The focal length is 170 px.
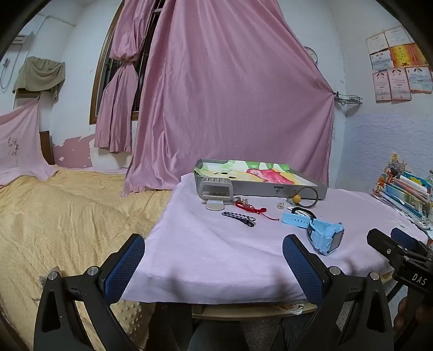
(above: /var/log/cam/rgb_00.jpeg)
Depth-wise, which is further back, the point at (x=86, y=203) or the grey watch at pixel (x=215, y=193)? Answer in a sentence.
The point at (x=86, y=203) is the farther one.
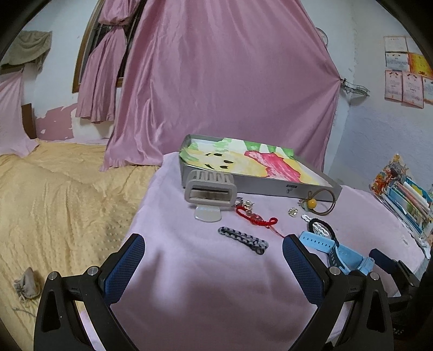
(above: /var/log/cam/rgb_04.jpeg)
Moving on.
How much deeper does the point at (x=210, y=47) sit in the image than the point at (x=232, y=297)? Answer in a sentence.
The point at (x=210, y=47) is 67.3 cm farther back.
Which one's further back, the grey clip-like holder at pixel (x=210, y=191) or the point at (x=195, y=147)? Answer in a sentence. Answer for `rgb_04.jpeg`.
The point at (x=195, y=147) is further away.
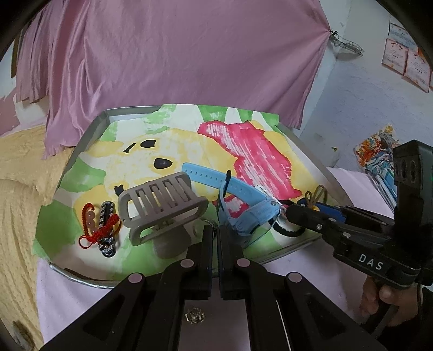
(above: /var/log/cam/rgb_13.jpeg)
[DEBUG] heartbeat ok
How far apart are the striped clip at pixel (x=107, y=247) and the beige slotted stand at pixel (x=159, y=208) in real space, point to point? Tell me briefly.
~6.1 cm
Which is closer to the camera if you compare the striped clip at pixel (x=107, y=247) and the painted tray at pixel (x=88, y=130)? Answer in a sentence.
That's the striped clip.
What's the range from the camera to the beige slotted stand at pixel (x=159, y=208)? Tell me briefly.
Estimated at 9.6 cm.
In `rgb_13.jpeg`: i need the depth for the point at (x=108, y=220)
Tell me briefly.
Somewhere near 11.2 cm.
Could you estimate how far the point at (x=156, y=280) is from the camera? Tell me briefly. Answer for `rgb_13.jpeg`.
Roughly 6.9 cm from the viewpoint.
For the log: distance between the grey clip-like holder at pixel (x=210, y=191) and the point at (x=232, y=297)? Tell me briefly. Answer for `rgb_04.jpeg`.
Straight line: 12.4 cm.
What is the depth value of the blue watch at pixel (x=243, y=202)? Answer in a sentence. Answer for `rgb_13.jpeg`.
I'd estimate 17.4 cm.
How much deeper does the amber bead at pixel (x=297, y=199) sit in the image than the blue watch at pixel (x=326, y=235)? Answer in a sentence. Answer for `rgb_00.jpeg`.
It's 15.5 cm deeper.
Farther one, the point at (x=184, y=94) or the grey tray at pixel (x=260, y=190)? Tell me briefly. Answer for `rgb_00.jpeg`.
Probably the point at (x=184, y=94).
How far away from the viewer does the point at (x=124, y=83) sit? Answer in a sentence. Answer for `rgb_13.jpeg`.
I'd say 57.6 cm.
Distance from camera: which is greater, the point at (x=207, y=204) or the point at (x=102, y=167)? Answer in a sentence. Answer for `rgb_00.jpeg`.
The point at (x=102, y=167), it's more distant.
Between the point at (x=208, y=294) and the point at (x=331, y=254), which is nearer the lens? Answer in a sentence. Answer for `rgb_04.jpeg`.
That would be the point at (x=208, y=294).
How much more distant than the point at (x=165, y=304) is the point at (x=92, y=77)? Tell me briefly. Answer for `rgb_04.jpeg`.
By about 78.0 cm.
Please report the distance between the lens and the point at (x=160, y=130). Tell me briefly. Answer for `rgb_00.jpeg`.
Close to 106.5 cm.
